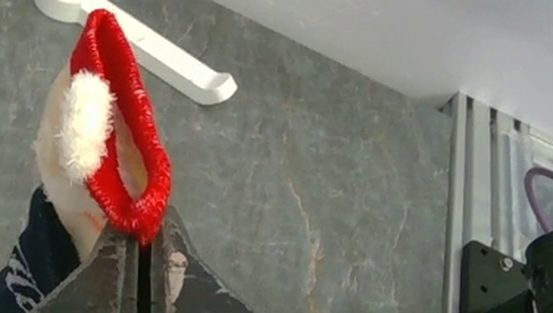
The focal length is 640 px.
deeper of point (x=165, y=127) and point (x=419, y=53) - Point (x=419, y=53).
true distance point (x=93, y=37) to point (x=165, y=127) - 413 millimeters.
depth reading for point (x=377, y=207) - 606 millimeters.
camera range to point (x=25, y=165) - 468 millimeters.
point (x=93, y=37) camera range - 143 millimeters.
camera range to point (x=91, y=163) - 120 millimeters.
point (x=61, y=291) depth - 90 millimeters.
